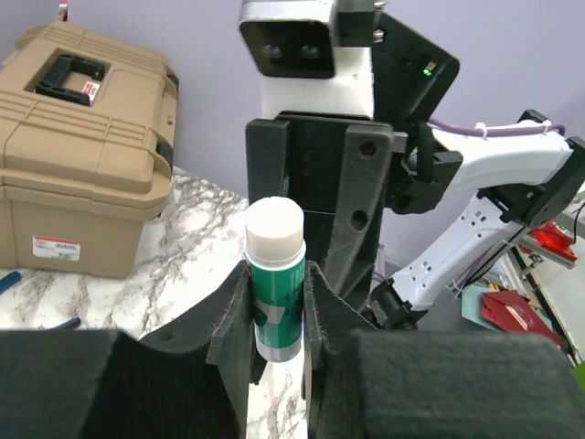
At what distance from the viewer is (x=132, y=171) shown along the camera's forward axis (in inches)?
16.99

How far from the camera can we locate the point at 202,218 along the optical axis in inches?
29.24

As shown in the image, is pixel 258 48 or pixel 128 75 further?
pixel 128 75

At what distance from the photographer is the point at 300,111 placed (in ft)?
0.61

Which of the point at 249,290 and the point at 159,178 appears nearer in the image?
the point at 249,290

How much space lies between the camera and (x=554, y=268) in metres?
2.79

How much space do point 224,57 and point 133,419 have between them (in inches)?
30.58

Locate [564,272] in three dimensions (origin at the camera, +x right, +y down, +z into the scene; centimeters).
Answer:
(205.0, 36.7, 270.1)

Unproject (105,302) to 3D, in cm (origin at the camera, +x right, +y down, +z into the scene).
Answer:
(-28.0, 11.6, 52.5)

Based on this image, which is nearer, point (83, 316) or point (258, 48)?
point (258, 48)

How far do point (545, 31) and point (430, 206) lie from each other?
53.7 cm

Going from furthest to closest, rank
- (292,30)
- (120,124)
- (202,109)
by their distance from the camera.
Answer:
(202,109)
(120,124)
(292,30)

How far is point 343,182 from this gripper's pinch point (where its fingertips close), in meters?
0.05

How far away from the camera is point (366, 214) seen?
170mm

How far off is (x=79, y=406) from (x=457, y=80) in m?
0.77

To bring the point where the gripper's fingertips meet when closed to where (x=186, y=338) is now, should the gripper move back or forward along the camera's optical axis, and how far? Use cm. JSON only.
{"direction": "back", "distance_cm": 7.8}

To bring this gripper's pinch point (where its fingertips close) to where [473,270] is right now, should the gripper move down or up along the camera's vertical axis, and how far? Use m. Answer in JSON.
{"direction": "down", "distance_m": 0.090}

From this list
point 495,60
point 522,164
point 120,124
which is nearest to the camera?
point 522,164

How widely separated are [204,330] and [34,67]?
60.6cm

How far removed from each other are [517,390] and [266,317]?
105 millimetres

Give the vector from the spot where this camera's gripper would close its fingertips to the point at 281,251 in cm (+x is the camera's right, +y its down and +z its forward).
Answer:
(0.3, -1.0, -4.2)

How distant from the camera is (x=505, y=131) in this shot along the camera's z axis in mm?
363

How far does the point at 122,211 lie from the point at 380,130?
37.9cm

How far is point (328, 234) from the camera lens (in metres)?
0.20

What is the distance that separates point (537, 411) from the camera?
29 millimetres

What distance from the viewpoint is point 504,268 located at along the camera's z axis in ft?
3.53

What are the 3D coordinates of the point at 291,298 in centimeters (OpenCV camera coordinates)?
(-0.2, 2.5, 12.2)
